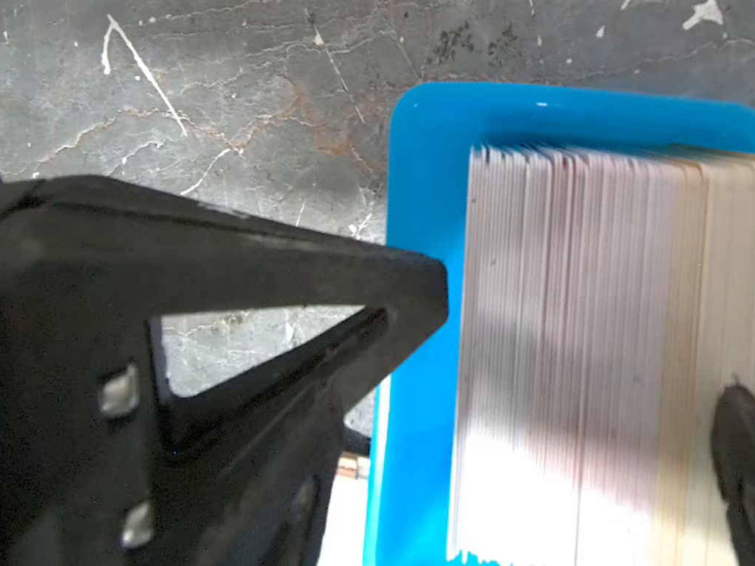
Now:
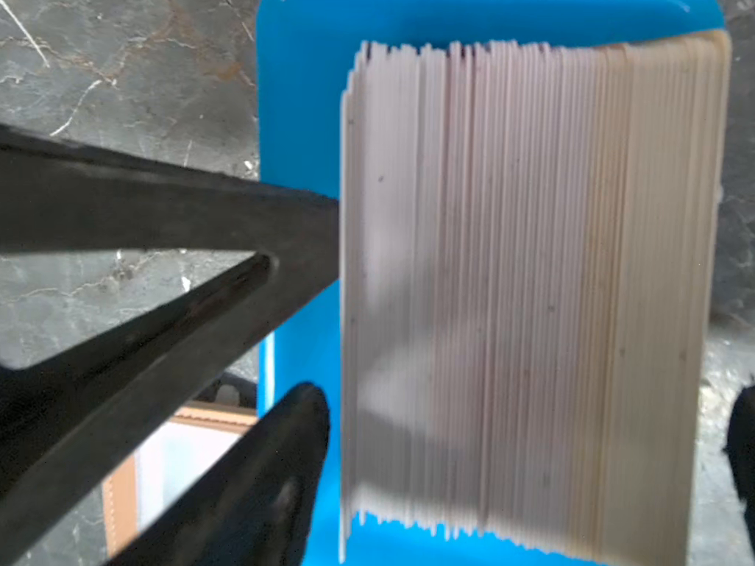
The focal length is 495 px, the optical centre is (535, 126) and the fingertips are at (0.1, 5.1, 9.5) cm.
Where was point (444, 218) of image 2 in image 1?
[546, 298]
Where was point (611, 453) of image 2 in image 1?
[687, 511]
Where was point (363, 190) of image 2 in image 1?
[479, 270]
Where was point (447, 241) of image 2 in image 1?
[548, 317]
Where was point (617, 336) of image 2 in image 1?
[693, 406]
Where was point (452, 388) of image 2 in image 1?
[549, 445]
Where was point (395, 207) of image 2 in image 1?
[504, 286]
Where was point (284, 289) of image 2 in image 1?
[400, 338]
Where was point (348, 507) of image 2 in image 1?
[453, 547]
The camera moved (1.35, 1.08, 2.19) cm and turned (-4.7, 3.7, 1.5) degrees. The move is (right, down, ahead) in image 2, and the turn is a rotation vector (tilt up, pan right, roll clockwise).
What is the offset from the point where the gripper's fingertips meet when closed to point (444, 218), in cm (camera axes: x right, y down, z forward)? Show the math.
In image 1: (546, 298)
Lens distortion: small
Without the rotation = (546, 298) rotated by (4.7, -3.7, -1.5) degrees = (518, 254)
Parallax in x = 518 − 444 = 74 px
Pixels from centre = 518 − 535 = -17 px
Depth = (focal length × move right − pixels from centre × move ahead) ÷ parallax = (495 × 1.35 − (-17) × 2.19) ÷ 74 = (668.25 − (-37.23)) ÷ 74 = 705.48 ÷ 74 = 9.5 cm
Right of the camera ≈ -1.7 cm
Down from the camera ≈ 1.6 cm
From the fingertips = (right, down, depth) − fingertips = (-1.7, 1.6, 9.5) − (0.1, 5.1, 9.5) = (-1.8, -3.5, 0.0) cm
If I closed now, would that point be between the fingertips? no
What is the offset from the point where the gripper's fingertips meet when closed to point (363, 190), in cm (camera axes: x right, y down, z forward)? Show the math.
In image 1: (479, 270)
Lens distortion: small
Without the rotation = (479, 270) rotated by (4.7, -3.7, -1.5) degrees = (451, 230)
Parallax in x = 451 − 363 = 88 px
Pixels from centre = 451 − 535 = -84 px
Depth = (focal length × move right − pixels from centre × move ahead) ÷ parallax = (495 × 1.35 − (-84) × 2.19) ÷ 88 = (668.25 − (-183.96)) ÷ 88 = 852.21 ÷ 88 = 9.7 cm
Right of the camera = (x − centre x) × depth ÷ focal length = (363 − 535) × 9.7 ÷ 495 = -3.4 cm
Down from the camera = (y − centre y) × depth ÷ focal length = (190 − 126) × 9.7 ÷ 495 = 1.3 cm
From the fingertips = (right, down, depth) − fingertips = (-3.4, 1.3, 9.7) − (0.1, 5.1, 9.5) = (-3.5, -3.8, 0.2) cm
If I closed now, would that point be between the fingertips? no
